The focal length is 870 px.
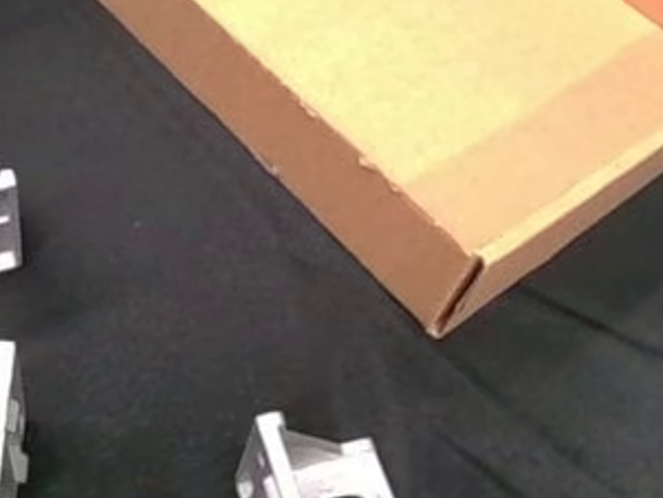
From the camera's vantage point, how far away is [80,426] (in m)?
0.228

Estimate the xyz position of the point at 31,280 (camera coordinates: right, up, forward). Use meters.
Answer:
(-0.089, -0.009, 0.249)

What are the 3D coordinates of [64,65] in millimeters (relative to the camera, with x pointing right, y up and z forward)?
(-95, 66, 301)

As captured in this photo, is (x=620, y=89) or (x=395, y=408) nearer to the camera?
(x=395, y=408)

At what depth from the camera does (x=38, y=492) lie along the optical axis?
8.44 inches

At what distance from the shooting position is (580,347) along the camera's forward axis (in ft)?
0.934

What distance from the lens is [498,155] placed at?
1.060ft

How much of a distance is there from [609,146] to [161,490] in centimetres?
21.2

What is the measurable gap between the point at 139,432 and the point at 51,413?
0.97 inches

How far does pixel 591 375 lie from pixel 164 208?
142mm

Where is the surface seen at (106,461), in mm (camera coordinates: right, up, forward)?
(-60, -57, 224)

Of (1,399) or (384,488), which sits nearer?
(1,399)

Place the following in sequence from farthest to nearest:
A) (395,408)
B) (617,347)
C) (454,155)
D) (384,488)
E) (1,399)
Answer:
(454,155), (617,347), (395,408), (384,488), (1,399)

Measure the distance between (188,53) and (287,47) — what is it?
0.048 metres

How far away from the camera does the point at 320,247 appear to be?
11.09 inches

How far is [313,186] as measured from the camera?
0.280 metres

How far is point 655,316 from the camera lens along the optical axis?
0.985 ft

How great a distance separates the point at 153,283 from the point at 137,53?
3.91 inches

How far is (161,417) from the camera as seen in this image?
0.771ft

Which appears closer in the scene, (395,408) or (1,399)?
(1,399)

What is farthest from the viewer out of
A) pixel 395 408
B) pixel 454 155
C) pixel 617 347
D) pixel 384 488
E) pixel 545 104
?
pixel 545 104

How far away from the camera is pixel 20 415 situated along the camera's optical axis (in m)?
0.212

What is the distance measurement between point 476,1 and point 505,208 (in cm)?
11.0
